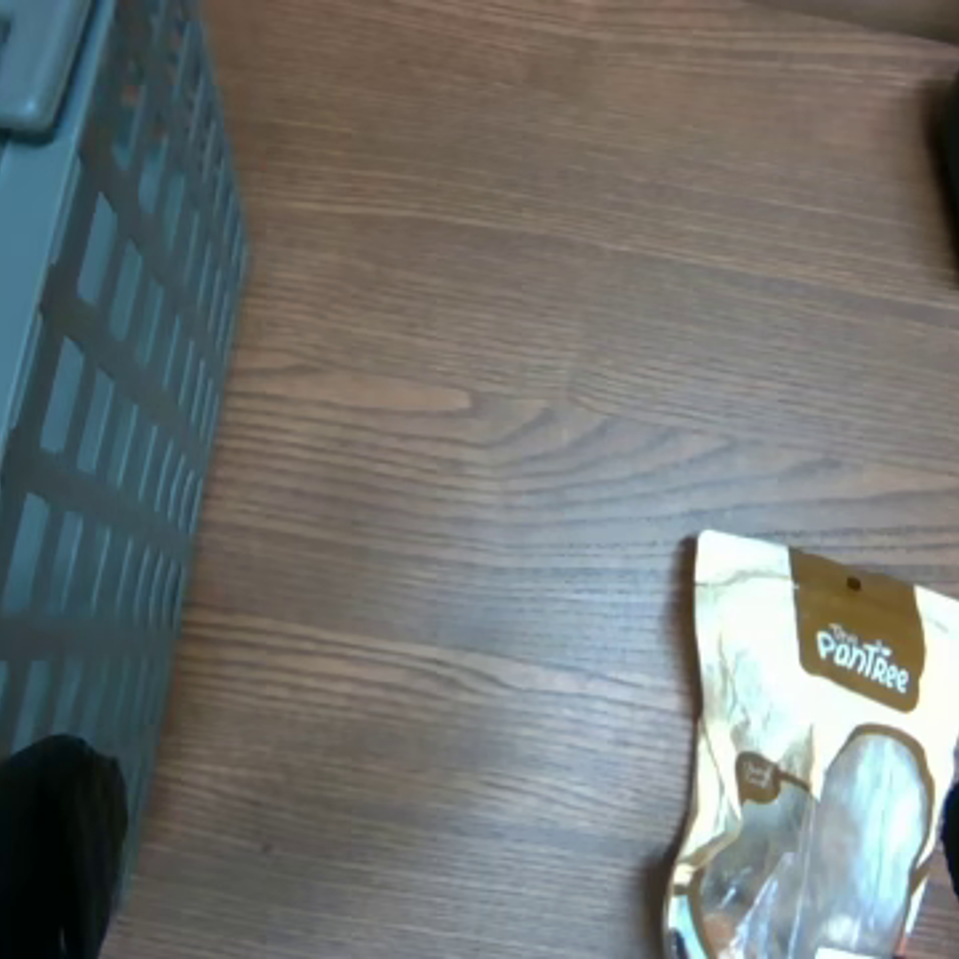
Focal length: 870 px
Q1. Break down the path from the hand to the grey basket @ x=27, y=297 into its three gripper-frame parts.
A1. To get to the grey basket: 3.6 inches to the left, 1.3 inches up and 3.4 inches forward.

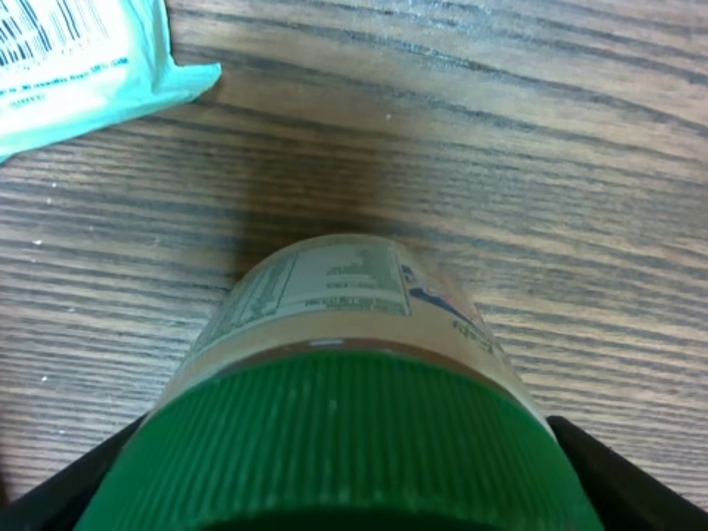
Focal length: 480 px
Q2. Break down the path from the hand to the barcode label into its three gripper-frame parts.
A2. To get to the barcode label: 2.4 inches to the left, 2.9 inches up and 0.7 inches forward.

